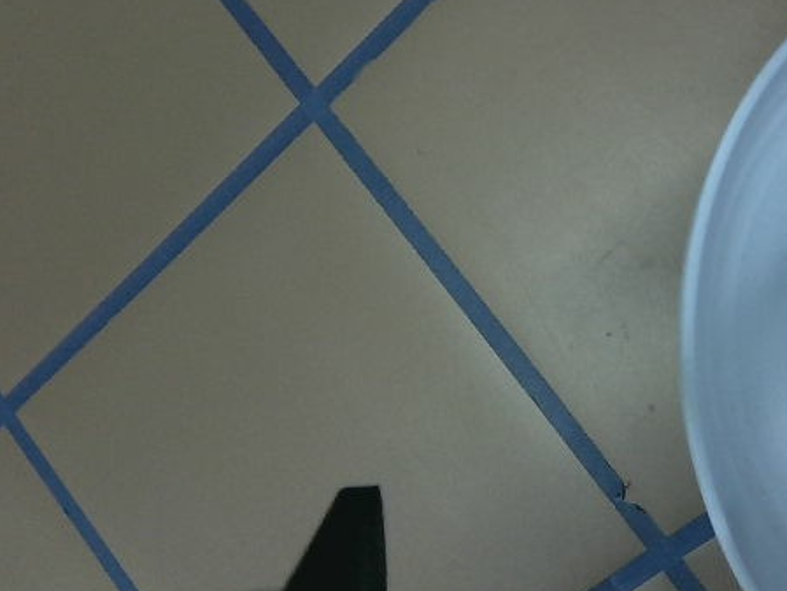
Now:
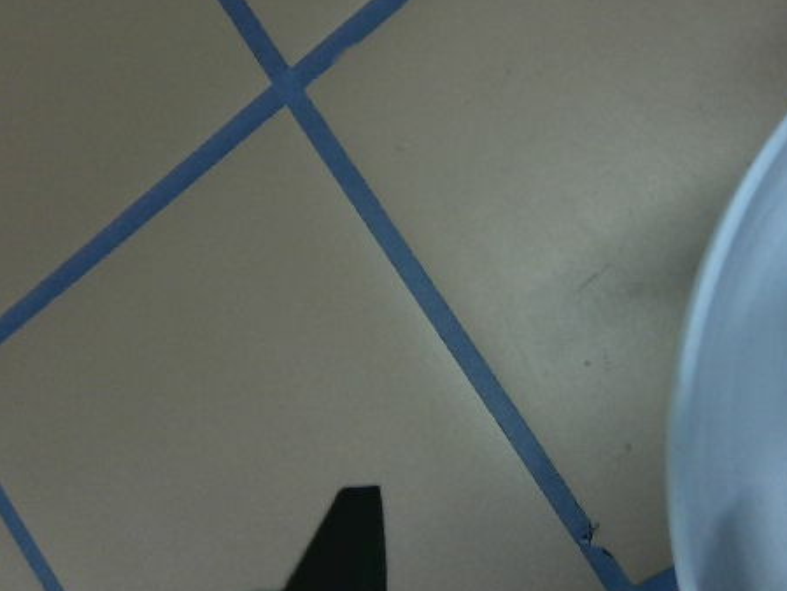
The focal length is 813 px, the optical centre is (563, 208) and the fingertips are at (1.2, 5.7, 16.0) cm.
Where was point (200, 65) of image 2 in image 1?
[232, 91]
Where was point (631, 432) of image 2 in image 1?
[654, 393]
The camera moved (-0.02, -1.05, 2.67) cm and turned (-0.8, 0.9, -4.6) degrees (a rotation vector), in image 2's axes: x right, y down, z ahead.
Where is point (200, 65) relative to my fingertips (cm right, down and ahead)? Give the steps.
In image 1: (232, 91)
Lens distortion: small
Corrected for the turn = (232, 91) rotated by (0.8, -0.9, 4.6) degrees = (227, 52)
Disparity in x = 227 - 200 = 27 px
Pixels from centre = 227 - 563 = -336 px
Depth = (focal length * move right - pixels from centre * move ahead) / disparity = (813 * (-0.02) - (-336) * 2.67) / 27 = (-16.26 - (-897.12)) / 27 = 880.86 / 27 = 32.6 cm
Right of the camera = (x - centre x) * depth / focal length = (200 - 563) * 32.6 / 813 = -14.6 cm
Down from the camera = (y - centre y) * depth / focal length = (65 - 208) * 32.6 / 813 = -5.7 cm
Offset = (right, down, depth) - fingertips = (-14.6, -5.7, 32.6) - (1.2, 5.7, 16.0) = (-15.8, -11.4, 16.6) cm
Between the fingers? no
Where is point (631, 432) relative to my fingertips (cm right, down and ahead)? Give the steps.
In image 1: (654, 393)
Lens distortion: small
Corrected for the turn = (654, 393) rotated by (0.8, -0.9, 4.6) degrees = (626, 387)
Disparity in y = 387 - 432 = -45 px
Pixels from centre = 387 - 208 = 179 px
Depth = (focal length * move down - pixels from centre * move ahead) / disparity = (813 * (-1.05) - 179 * 2.67) / (-45) = (-853.65 - 477.93) / (-45) = -1331.58 / (-45) = 29.6 cm
Right of the camera = (x - centre x) * depth / focal length = (631 - 563) * 29.6 / 813 = 2.5 cm
Down from the camera = (y - centre y) * depth / focal length = (432 - 208) * 29.6 / 813 = 8.2 cm
Offset = (right, down, depth) - fingertips = (2.5, 8.2, 29.6) - (1.2, 5.7, 16.0) = (1.3, 2.5, 13.6) cm
Between the fingers? no
